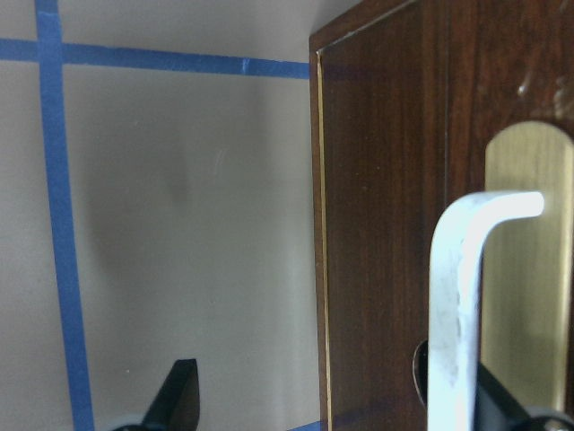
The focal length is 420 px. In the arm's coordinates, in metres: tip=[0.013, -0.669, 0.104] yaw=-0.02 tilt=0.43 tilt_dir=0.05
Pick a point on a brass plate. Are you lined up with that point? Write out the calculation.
Brass plate: pixel (526, 268)
Spot straight below the gripper: (239, 298)
Gap right in the image ≈ 0.045 m
Gap up in the image ≈ 0.042 m
Image right, in the arm's axes = (cos(yaw), sin(yaw)) = (cos(-0.02), sin(-0.02)) = (1.000, -0.020)
Image up, in the arm's axes = (-sin(yaw), cos(yaw)) = (0.020, 1.000)
Move = gap right * image right + gap up * image up = 0.045 * (1.000, -0.020) + 0.042 * (0.020, 1.000) = (0.046, 0.041) m
Target = tip + move = (0.013, -0.669) + (0.046, 0.041) = (0.059, -0.628) m
Length of the move = sqrt(0.046^2 + 0.041^2) = 0.062 m
Lined up (within 0.02 m)? 0.062 >= 0.02, so no
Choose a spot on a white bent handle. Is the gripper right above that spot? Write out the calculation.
White bent handle: pixel (467, 222)
Spot straight below the gripper: (239, 298)
Gap right in the image ≈ 0.021 m
Gap up in the image ≈ 0.058 m
Image right, in the arm's axes = (cos(yaw), sin(yaw)) = (cos(-0.02), sin(-0.02)) = (1.000, -0.020)
Image up, in the arm's axes = (-sin(yaw), cos(yaw)) = (0.020, 1.000)
Move = gap right * image right + gap up * image up = 0.021 * (1.000, -0.020) + 0.058 * (0.020, 1.000) = (0.022, 0.058) m
Target = tip + move = (0.013, -0.669) + (0.022, 0.058) = (0.035, -0.611) m
Length of the move = sqrt(0.022^2 + 0.058^2) = 0.062 m
Lined up (within 0.02 m)? 0.062 >= 0.02, so no
